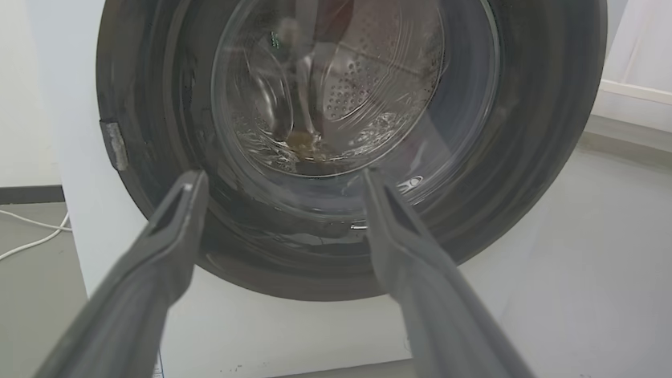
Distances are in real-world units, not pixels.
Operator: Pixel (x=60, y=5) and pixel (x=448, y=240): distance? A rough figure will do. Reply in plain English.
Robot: A straight line from pixel (x=60, y=5) to pixel (x=448, y=240) would be 476 millimetres long.
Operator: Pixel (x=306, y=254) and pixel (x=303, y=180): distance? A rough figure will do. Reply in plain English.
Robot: A straight line from pixel (x=306, y=254) to pixel (x=303, y=180) would be 94 millimetres long.
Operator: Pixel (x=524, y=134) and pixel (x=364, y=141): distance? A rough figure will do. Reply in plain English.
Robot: A straight line from pixel (x=524, y=134) to pixel (x=364, y=141) would be 181 millimetres long.
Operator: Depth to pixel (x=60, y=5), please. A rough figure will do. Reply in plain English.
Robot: The z-distance from the camera to pixel (x=60, y=5) is 298 millimetres.
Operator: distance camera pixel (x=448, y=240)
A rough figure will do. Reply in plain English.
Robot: In camera coordinates, pixel (x=448, y=240) has a depth of 507 millimetres.
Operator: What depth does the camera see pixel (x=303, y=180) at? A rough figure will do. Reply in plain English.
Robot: The camera is separated from pixel (x=303, y=180) by 516 millimetres.
